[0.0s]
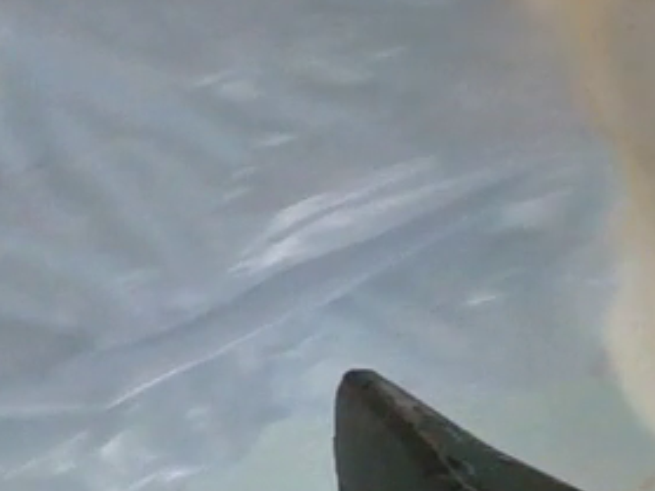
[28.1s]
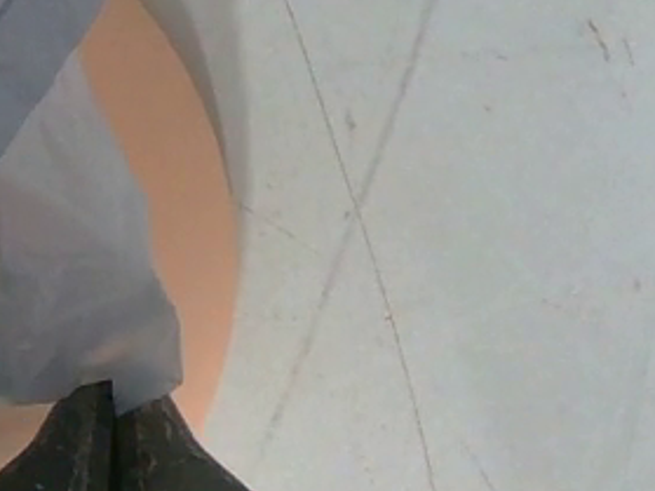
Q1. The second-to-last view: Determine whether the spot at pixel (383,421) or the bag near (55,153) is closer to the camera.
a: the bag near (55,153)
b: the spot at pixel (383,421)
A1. b

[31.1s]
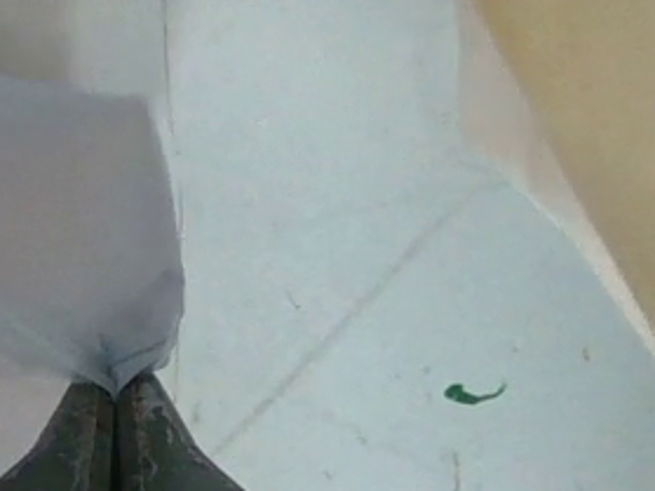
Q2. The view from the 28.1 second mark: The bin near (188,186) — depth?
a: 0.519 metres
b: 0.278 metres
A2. b

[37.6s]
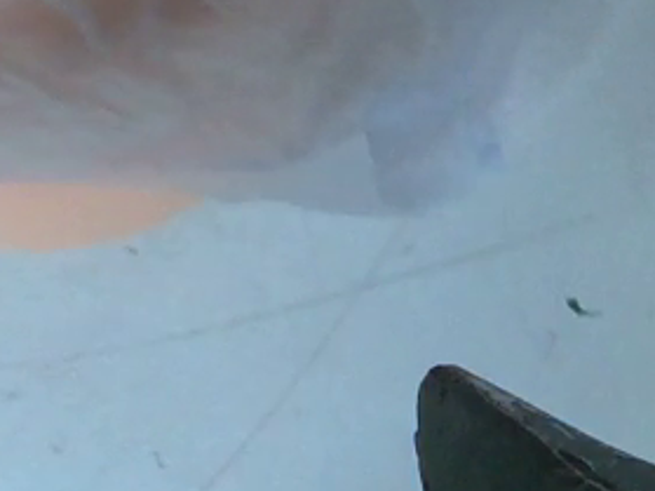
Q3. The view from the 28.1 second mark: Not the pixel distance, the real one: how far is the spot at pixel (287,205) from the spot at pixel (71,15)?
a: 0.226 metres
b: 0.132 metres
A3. b

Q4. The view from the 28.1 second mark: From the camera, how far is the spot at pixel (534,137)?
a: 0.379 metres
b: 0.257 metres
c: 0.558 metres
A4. b

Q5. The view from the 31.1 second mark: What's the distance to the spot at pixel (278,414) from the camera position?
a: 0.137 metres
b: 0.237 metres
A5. b

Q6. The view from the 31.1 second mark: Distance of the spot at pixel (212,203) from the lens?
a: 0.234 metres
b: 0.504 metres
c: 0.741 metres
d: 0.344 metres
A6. a

